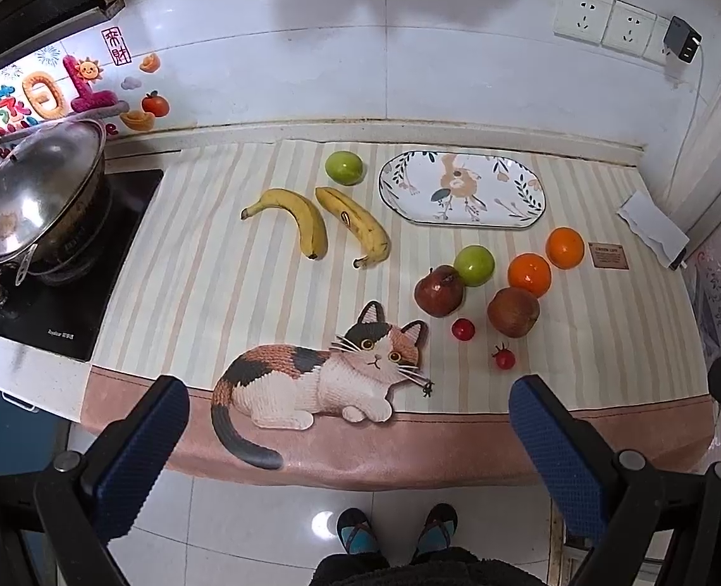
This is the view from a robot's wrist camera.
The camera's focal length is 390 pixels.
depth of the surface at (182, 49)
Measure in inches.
It's about 19.7 in away.
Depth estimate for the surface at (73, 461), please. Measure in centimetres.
Its depth is about 6.7 cm.
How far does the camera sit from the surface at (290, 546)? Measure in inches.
39.0 in from the camera.
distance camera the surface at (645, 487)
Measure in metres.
Depth: 0.060 m.
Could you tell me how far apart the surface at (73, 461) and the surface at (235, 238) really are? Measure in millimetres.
~542 mm
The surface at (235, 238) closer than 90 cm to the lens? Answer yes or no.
yes
